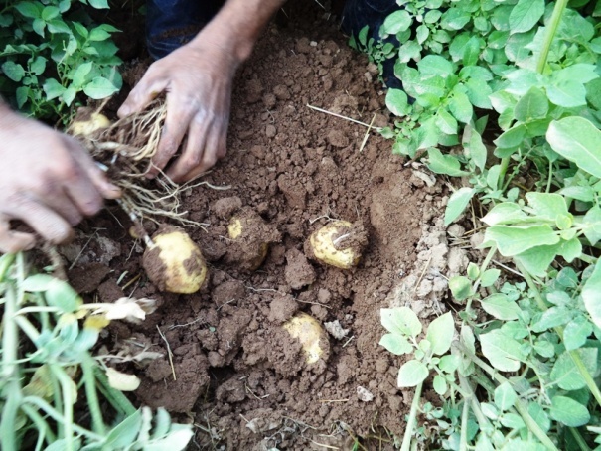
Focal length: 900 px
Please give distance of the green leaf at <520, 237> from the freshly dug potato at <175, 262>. 35.0 centimeters
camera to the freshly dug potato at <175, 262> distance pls 93.1 centimeters
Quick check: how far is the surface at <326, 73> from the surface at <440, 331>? 37.3 centimeters
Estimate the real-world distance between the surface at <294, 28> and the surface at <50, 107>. 32.4 centimeters
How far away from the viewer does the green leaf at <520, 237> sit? 80.7 centimeters
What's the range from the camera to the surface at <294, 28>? 114.4 centimeters
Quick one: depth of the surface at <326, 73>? 109.1 centimeters
